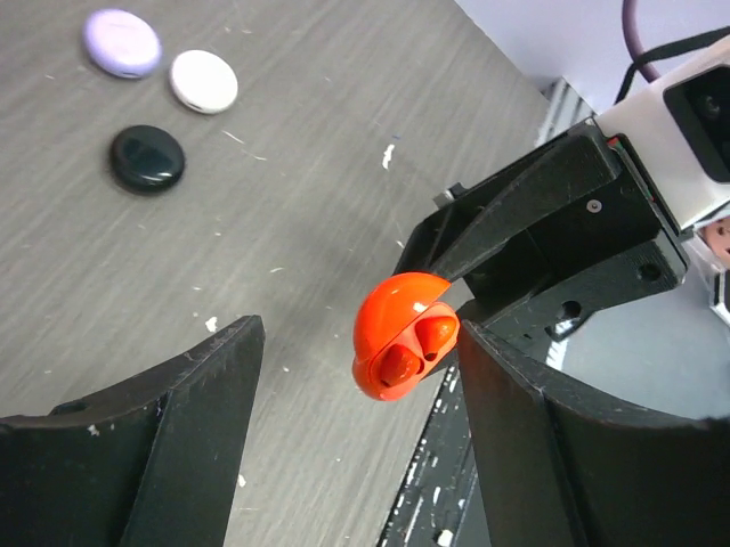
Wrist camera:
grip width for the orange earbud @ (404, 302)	5.0 cm
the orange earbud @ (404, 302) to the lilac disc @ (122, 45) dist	29.7 cm
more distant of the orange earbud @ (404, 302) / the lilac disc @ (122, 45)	the lilac disc
